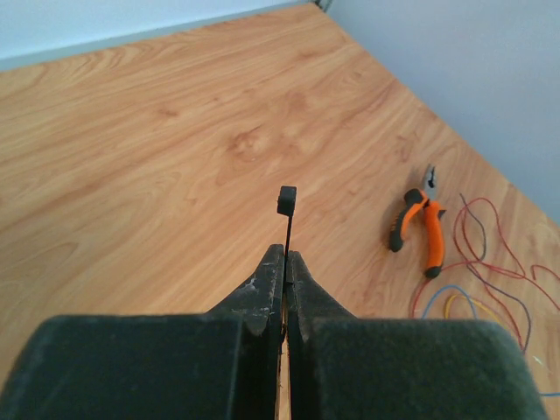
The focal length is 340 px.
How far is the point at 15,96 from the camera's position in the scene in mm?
250

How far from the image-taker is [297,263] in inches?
4.77

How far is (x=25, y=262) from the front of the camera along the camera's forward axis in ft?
0.654

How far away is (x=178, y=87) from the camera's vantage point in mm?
330

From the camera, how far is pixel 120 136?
0.272 meters

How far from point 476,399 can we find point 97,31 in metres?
0.403

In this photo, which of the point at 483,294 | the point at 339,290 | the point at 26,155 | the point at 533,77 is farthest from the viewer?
the point at 533,77

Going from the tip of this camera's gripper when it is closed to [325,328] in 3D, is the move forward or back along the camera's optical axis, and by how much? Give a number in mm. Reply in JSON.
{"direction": "back", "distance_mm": 115}

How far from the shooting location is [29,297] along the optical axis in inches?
7.53

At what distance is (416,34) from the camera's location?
0.581 m

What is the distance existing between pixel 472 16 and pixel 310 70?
0.293 meters

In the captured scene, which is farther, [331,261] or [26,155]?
[331,261]

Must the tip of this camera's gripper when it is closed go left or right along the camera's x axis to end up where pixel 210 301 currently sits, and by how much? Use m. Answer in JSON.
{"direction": "left", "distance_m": 0.051}

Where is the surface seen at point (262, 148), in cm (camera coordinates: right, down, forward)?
(-2.3, -6.4, 33.7)

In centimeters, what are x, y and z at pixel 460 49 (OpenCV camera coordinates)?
(28.9, -27.0, 55.7)

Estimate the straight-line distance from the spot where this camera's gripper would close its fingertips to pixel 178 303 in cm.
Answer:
11.2

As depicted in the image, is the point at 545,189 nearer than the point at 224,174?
No

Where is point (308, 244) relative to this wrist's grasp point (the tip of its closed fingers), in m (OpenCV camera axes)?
(0.021, 0.009, 0.151)

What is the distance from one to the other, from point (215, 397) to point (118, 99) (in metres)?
0.314

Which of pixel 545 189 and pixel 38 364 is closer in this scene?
pixel 38 364

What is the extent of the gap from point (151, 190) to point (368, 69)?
0.416 metres

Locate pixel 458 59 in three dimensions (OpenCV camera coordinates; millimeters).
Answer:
(290, -257, 567)

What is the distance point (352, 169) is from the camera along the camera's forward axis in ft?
1.259

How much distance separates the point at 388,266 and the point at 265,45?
314 millimetres

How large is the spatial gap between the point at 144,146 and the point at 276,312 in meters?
0.239

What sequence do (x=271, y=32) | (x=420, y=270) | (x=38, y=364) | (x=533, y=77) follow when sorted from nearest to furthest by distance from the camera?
(x=38, y=364) → (x=420, y=270) → (x=271, y=32) → (x=533, y=77)

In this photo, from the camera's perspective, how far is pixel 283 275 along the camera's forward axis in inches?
4.31
